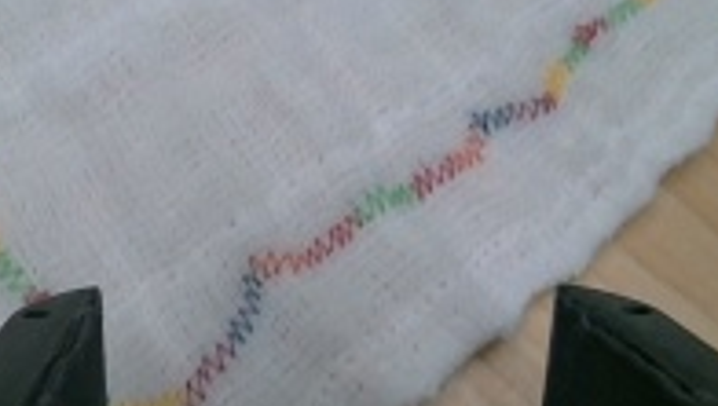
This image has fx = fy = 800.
The distance between the lens and the spot at 415,301 is 14.1 centimeters.
When the spot at 159,374 and the spot at 631,122 are compared by camera distance, the farther is the spot at 631,122.
The camera sees the spot at 203,34 at a depth of 16.1 centimeters.
The range from the camera to the spot at 602,232 is 15.8 centimeters.
